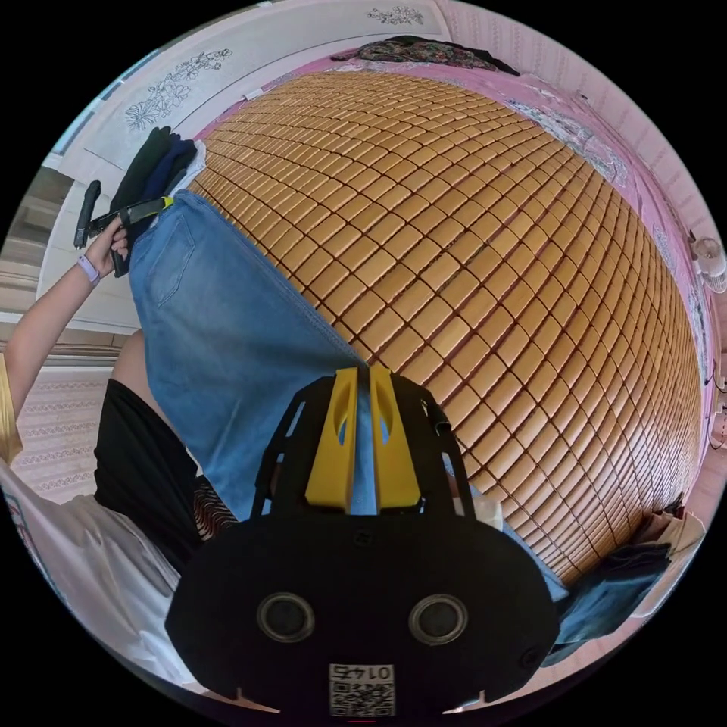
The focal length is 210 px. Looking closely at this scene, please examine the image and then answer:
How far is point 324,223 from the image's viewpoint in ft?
0.68

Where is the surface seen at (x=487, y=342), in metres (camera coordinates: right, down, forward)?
(0.119, -0.027, 0.183)

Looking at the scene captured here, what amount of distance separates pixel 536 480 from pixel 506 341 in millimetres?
156

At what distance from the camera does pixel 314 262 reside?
20.7 centimetres

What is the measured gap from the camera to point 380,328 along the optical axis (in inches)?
7.74

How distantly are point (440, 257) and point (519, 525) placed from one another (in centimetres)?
31.1

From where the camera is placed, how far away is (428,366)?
19.0 centimetres

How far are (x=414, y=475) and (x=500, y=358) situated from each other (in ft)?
0.56

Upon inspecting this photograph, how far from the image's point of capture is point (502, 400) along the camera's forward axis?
0.18 meters

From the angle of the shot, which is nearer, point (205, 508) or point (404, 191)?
point (404, 191)

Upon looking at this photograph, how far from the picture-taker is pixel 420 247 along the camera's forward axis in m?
0.19

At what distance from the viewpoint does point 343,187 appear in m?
0.21

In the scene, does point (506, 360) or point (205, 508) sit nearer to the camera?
point (506, 360)

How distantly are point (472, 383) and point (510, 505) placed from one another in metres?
0.15

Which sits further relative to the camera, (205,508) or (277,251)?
(205,508)

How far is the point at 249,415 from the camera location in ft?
0.68

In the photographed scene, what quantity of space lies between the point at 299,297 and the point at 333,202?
0.433ft

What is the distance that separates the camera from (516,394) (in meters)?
0.18

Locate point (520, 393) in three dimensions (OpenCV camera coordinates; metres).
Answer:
(0.156, 0.022, 0.176)

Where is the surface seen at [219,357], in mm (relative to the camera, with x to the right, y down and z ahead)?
(-166, -16, 211)

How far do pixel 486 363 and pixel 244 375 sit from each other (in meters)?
0.25
